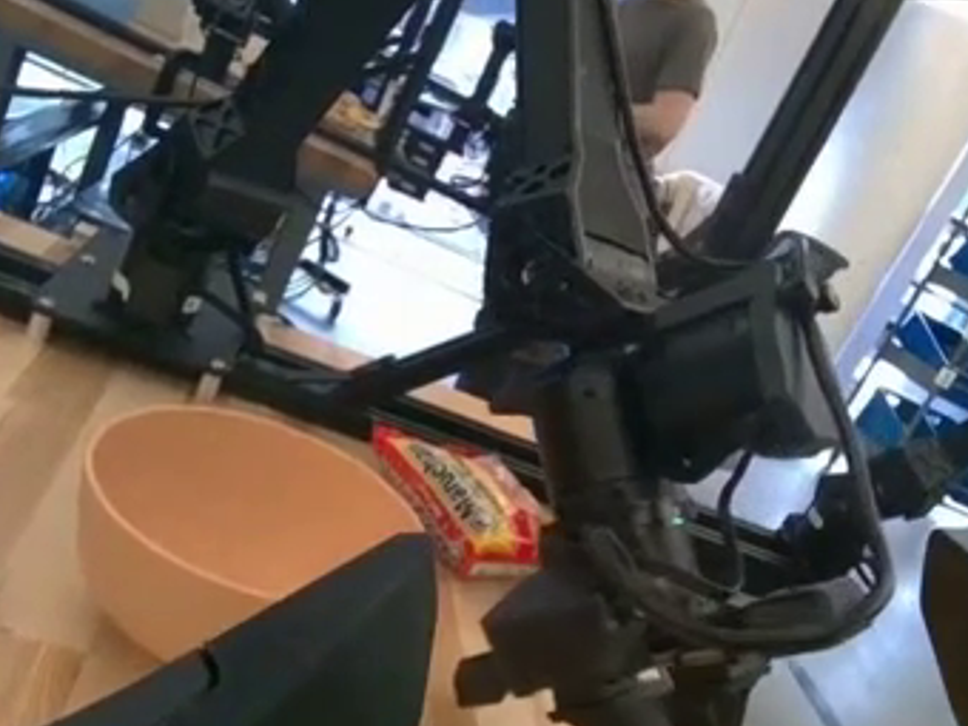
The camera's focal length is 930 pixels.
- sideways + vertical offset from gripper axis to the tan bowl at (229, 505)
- Left: 7.8 in; down: 5.5 in.
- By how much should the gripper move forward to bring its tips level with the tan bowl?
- 12.2 in.
